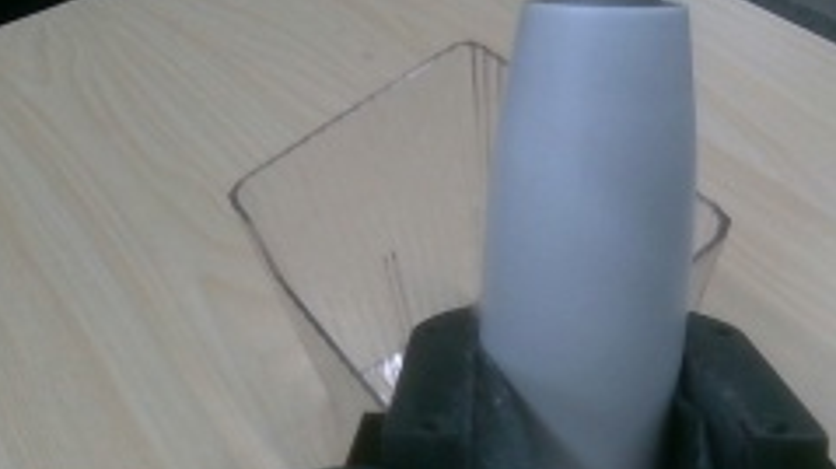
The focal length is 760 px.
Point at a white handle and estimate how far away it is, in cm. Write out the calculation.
Location: (582, 302)
Opposite edges: (481, 311), (683, 325)
Size in the image = sqrt((683 - 481)**2 + (325 - 311)**2) = 202 px
Real size ~ 2.3 cm
Distance from the camera = focal length * real size / size in the image = 760 * 2.3 / 202 = 8.7 cm
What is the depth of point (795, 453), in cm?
7.2
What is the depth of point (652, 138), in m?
0.079
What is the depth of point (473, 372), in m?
0.087
